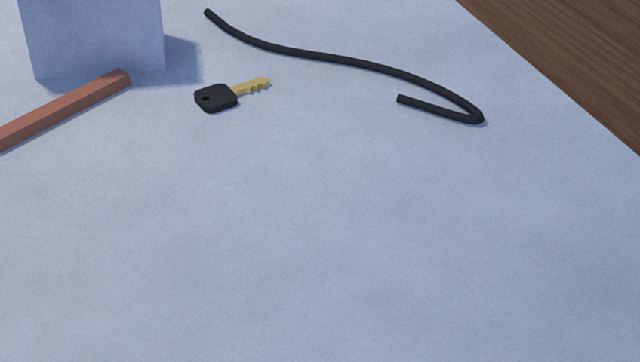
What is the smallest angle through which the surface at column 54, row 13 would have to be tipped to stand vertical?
Roughly 0°.
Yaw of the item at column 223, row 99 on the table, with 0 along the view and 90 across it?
Roughly 58°.
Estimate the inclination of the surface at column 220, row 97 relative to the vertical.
Roughly 90°.
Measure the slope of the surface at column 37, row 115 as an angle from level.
Roughly 2°.
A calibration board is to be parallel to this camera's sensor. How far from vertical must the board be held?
Roughly 39°.
